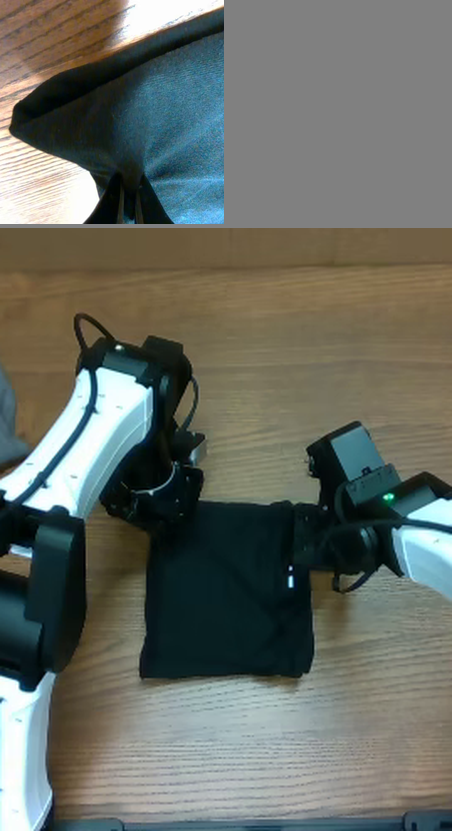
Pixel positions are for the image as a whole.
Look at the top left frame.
### From the wrist cam's point of view, where is the fabric at (192, 112) relative to the gripper's aim, horizontally and vertically? No need to be exact.
3 centimeters to the right, then 3 centimeters up.

### Does the TCP fall short of the fabric at (192, 112) after 4.7 centimeters along its heading? Reply YES or NO.
NO.

